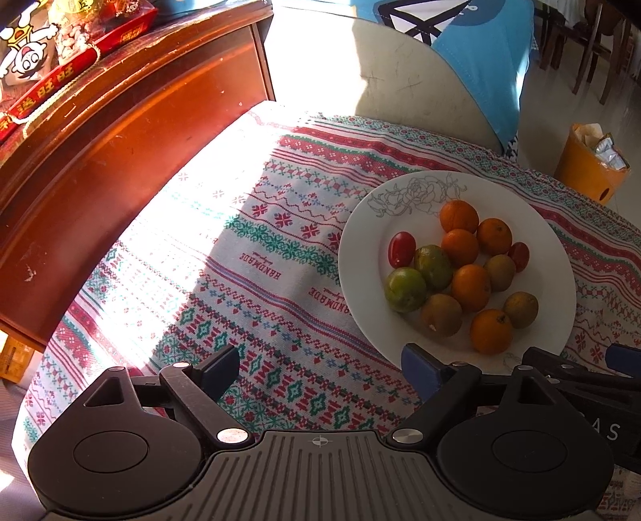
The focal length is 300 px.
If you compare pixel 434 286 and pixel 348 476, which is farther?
pixel 434 286

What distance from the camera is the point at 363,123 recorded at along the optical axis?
12.40 inches

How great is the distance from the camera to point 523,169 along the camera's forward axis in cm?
26.8

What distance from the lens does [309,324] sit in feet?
0.698

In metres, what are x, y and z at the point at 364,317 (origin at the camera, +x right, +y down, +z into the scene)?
(0.029, 0.027, 0.196)

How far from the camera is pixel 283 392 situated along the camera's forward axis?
18.9 cm

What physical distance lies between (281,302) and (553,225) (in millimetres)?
264

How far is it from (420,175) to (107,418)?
0.931 feet

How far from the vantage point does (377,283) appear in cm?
21.3

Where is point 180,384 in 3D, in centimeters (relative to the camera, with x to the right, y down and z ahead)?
(-4.4, 3.3, 8.1)

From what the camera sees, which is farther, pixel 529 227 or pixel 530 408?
pixel 529 227

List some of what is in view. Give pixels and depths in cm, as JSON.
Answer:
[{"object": "patterned tablecloth", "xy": [248, 248], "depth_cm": 24.6}]

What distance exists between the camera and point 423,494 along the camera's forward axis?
4.3 centimetres

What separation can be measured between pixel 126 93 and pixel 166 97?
49 millimetres

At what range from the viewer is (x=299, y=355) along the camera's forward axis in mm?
202

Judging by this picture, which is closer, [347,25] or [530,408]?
[530,408]

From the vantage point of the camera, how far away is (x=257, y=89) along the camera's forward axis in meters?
0.338

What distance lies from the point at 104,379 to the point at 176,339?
5.49 inches
